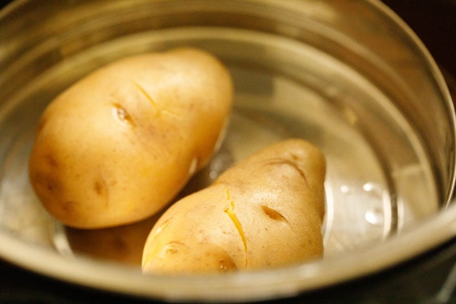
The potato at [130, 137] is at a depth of 0.323 m.
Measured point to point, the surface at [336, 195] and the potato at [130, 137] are 0.103 m apart.
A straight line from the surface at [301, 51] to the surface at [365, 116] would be 0.050 m long.
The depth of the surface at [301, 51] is 0.421 m.
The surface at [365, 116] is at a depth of 0.402 m.
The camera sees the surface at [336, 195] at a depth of 0.368 m.
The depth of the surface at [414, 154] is 0.383 m.
